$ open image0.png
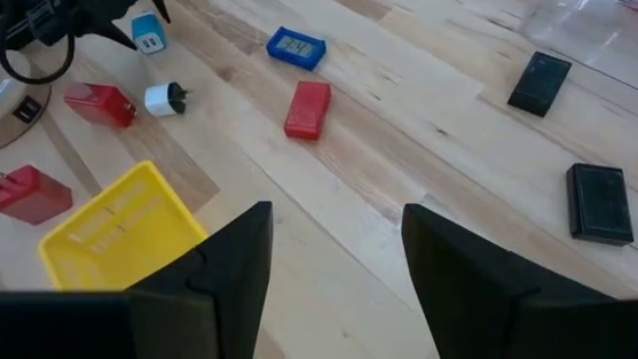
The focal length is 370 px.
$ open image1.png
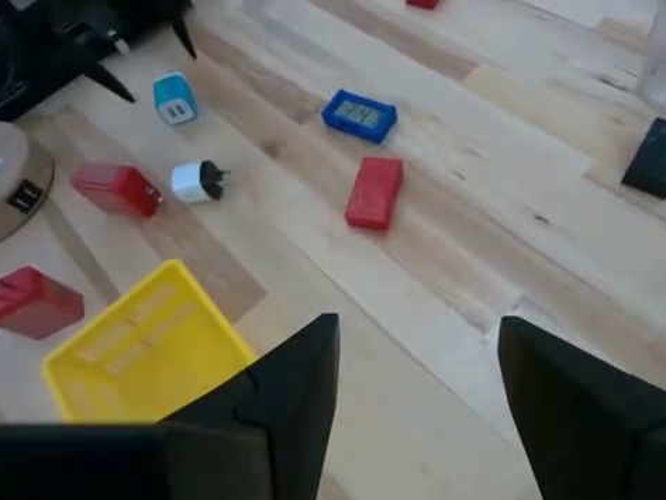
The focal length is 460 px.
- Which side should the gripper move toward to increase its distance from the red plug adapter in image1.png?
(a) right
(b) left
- a
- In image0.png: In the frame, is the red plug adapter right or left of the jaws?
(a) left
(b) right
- a
